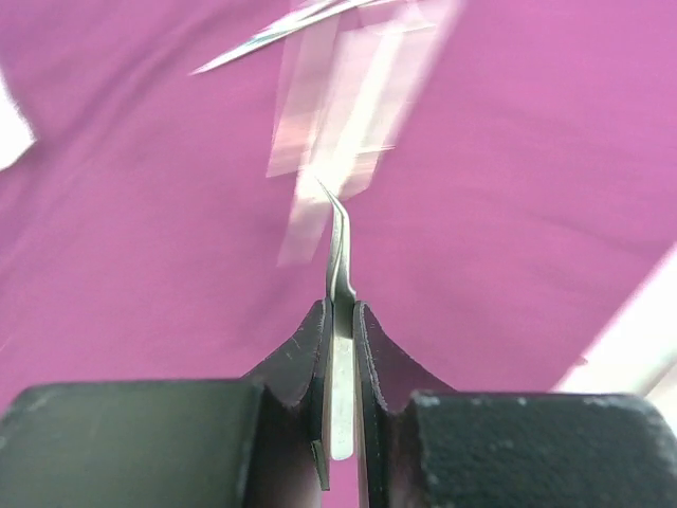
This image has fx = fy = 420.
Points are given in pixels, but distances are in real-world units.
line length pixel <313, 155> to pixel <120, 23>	4.7 inches.
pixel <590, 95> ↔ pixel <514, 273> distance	4.3 inches.
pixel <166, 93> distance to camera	8.7 inches.
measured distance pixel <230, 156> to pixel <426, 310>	5.6 inches.
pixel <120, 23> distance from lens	8.4 inches.
